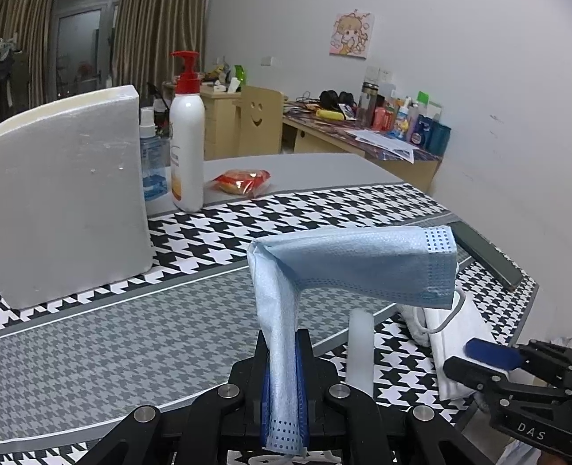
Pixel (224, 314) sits 8.4 in from the camera.
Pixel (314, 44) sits 59.7 in from the camera.
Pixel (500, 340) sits 8.8 in from the camera.
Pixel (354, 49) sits 50.7 in from the camera.
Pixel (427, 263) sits 3.8 in from the camera.
